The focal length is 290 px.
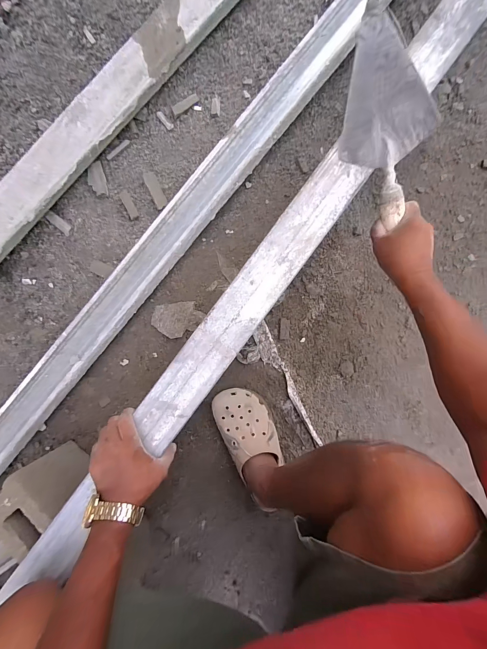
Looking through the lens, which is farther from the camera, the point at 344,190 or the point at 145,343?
the point at 145,343

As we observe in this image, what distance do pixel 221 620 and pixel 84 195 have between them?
843 millimetres

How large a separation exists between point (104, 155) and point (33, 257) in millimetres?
285

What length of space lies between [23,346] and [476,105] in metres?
1.170

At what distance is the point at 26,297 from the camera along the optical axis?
0.668 meters

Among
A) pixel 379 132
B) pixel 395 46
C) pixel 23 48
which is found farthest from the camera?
pixel 23 48

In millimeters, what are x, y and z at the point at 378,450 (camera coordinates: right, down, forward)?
(148, 139, 314)

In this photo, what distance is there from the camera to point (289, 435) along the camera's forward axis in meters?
0.671

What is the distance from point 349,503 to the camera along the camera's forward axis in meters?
0.322

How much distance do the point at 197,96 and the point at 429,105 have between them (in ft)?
1.643

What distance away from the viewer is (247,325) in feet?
1.483

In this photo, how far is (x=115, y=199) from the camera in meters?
0.645

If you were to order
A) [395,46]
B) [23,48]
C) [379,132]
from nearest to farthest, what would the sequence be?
[395,46] → [379,132] → [23,48]

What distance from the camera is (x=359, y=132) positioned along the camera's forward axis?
42.5cm

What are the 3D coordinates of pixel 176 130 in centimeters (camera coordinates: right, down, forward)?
(-15.3, -44.4, 65.2)

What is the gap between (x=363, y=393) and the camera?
2.141 ft

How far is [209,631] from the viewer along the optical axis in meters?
0.429

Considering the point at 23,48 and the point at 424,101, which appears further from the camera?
the point at 23,48

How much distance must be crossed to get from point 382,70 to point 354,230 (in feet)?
1.059

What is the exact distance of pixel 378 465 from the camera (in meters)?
0.297

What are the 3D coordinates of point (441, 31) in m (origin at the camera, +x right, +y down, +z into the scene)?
(0.320, -0.475, 0.462)

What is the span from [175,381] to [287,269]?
24.9cm

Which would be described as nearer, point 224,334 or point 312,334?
point 224,334
